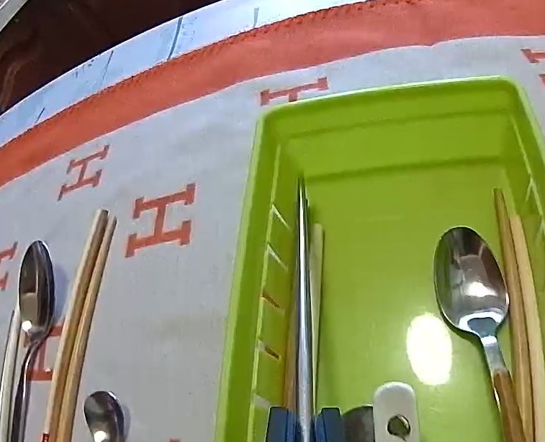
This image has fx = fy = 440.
> Range to the spot at (352, 116)? [inches]
8 in
> Farther one, the spot at (28, 347) or the spot at (122, 80)?
the spot at (122, 80)
> Please give distance of the spot at (28, 347) from the spot at (122, 80). [inches]
11 in
> Please determine how far apart the spot at (62, 65) and the spot at (348, 34) are. [inches]
33 in
> If I'm looking through this camera, how far away is the spot at (467, 331)? [inches]
6 in
> How far apart, point to point, are the spot at (467, 394) and the spot at (467, 331)? [inches]
1 in
> Please tell me whether the spot at (467, 394) or the spot at (348, 34) is farther from the camera.
the spot at (348, 34)
